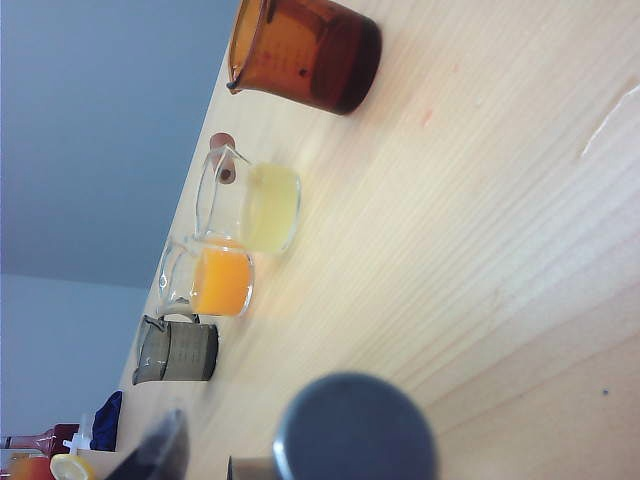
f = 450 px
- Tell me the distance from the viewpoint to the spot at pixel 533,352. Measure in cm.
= 12.2
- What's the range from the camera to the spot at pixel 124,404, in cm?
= 101.6
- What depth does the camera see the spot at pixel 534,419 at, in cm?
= 11.9
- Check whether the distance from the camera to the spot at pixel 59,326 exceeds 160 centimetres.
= yep
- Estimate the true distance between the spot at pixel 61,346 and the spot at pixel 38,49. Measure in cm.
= 151.8
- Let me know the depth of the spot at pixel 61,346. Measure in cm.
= 239.0
